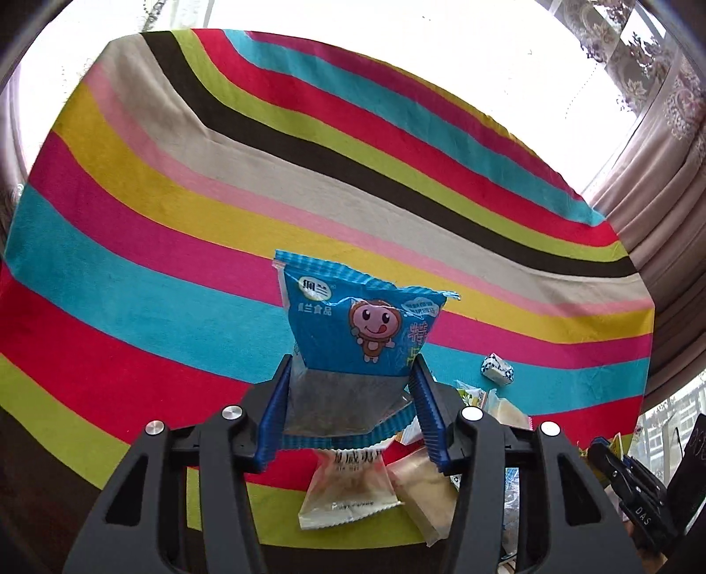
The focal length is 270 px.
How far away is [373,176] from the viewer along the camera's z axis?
330 millimetres

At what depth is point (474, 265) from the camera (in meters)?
0.334

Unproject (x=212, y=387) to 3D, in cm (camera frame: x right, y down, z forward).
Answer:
(-9.2, 6.1, 15.2)

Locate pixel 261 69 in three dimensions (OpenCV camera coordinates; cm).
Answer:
(-13.9, -33.7, 28.7)

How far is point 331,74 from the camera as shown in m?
0.328

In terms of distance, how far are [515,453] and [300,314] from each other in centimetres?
8.4

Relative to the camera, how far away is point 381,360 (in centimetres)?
9.7

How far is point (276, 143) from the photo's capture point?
0.285 m

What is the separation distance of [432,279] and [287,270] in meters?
0.221

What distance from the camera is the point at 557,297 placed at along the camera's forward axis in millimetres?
352

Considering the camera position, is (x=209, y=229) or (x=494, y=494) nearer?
(x=494, y=494)

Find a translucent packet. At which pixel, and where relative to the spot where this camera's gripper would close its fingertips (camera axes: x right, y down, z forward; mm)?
(348, 490), offset (-2, 68, -16)

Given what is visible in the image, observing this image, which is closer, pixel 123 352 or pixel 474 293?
pixel 123 352

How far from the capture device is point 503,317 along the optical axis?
0.300 meters

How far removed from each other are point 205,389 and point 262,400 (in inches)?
3.77

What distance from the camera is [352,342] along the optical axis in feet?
0.307

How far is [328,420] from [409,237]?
0.831 ft

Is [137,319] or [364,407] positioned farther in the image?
[137,319]

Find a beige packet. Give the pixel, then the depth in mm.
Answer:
[423, 495], 137 mm
